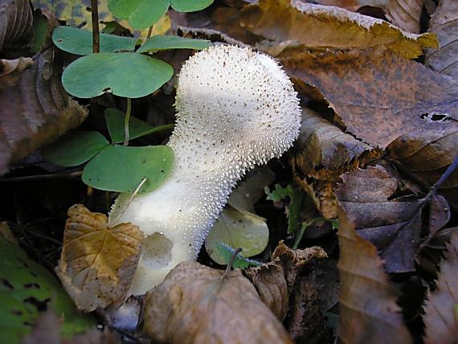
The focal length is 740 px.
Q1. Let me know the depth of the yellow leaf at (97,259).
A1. 17.8 centimeters

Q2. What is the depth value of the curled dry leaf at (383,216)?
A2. 18.4 centimeters

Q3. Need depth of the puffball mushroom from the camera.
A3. 19.5 centimeters

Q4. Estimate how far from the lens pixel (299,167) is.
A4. 22.1 centimeters

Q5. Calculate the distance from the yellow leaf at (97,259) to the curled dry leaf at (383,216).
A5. 7.1 centimeters

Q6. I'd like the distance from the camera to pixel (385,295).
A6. 15.6 centimeters

